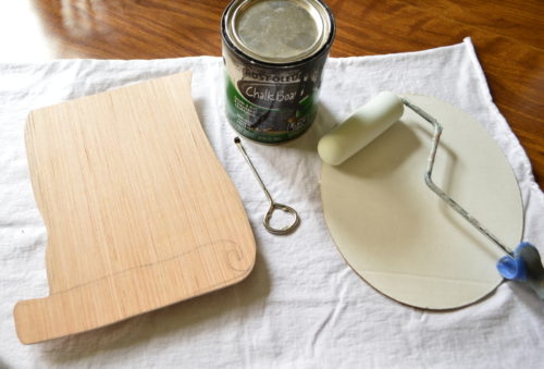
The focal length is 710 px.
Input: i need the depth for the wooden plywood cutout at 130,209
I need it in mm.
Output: around 750 mm
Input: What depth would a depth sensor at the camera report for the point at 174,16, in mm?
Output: around 911 mm
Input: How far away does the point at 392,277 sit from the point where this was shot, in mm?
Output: around 746 mm
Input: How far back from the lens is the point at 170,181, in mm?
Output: around 769 mm
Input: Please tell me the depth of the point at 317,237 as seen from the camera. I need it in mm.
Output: around 769 mm
